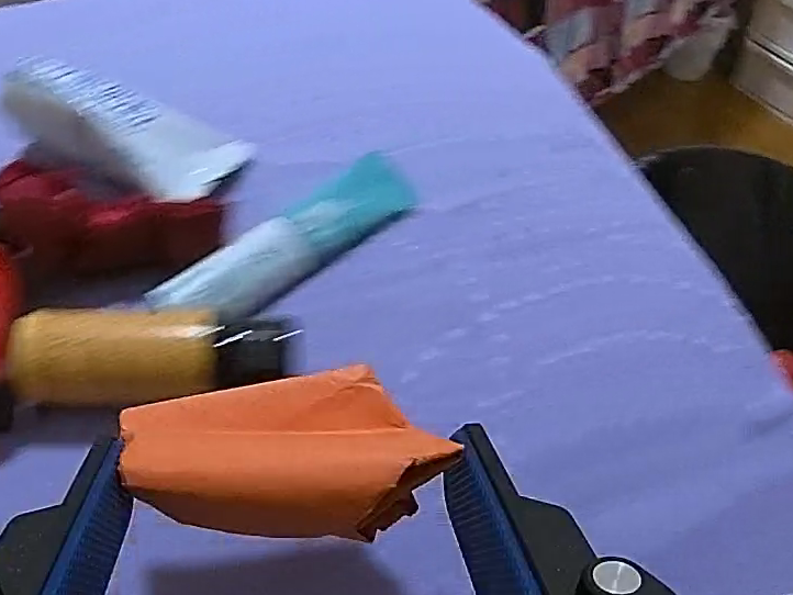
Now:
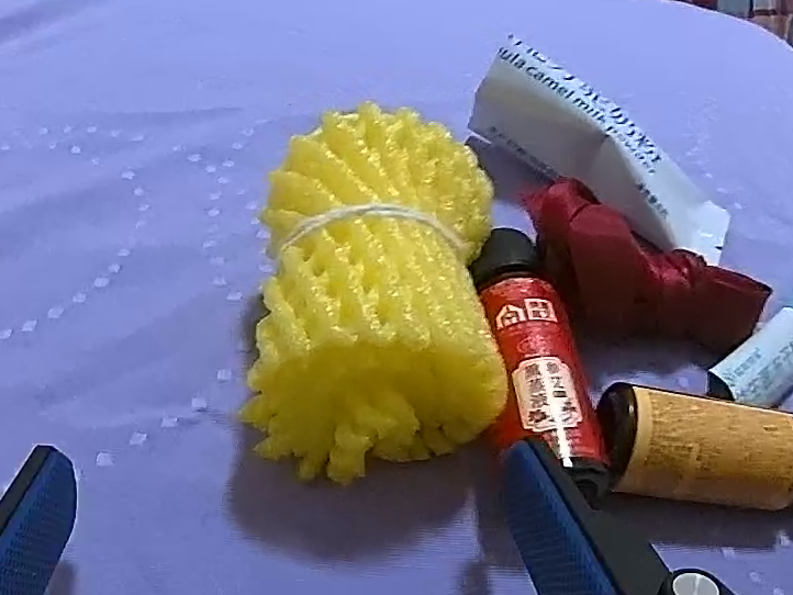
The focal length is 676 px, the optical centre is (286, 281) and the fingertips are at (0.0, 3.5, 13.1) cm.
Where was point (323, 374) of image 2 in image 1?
out of view
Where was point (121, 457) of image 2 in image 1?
out of view
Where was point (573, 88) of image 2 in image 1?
[63, 82]
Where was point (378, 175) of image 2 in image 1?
out of view
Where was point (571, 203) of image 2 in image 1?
[2, 182]
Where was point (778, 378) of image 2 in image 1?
[244, 283]
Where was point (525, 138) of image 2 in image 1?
[48, 133]
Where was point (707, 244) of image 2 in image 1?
[205, 179]
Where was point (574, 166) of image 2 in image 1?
[77, 145]
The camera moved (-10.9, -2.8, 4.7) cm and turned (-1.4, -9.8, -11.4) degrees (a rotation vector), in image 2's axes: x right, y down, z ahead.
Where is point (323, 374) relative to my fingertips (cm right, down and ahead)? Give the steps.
Same point in image 1: out of view, so can't triangulate
Estimated depth ~ 11.8 cm
Right of the camera = (x - centre x) * depth / focal length = (323 - 286) * 11.8 / 676 = 0.6 cm
Down from the camera = (y - centre y) * depth / focal length = (374 - 281) * 11.8 / 676 = 1.6 cm
From the fingertips = (right, down, depth) - fingertips = (0.6, 1.6, 11.8) - (0.0, 3.5, 13.1) = (0.6, -1.9, -1.3) cm
Would closing now pinch that exact spot? no
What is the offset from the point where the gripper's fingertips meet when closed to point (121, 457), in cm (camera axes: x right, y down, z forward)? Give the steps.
Same point in image 1: out of view, so can't triangulate
Estimated depth ~ 14.1 cm
Right of the camera ~ -3.6 cm
Down from the camera ~ 3.8 cm
From the fingertips = (right, down, depth) - fingertips = (-3.6, 3.8, 14.1) - (0.0, 3.5, 13.1) = (-3.6, 0.3, 1.0) cm
Would closing now pinch that exact spot? maybe
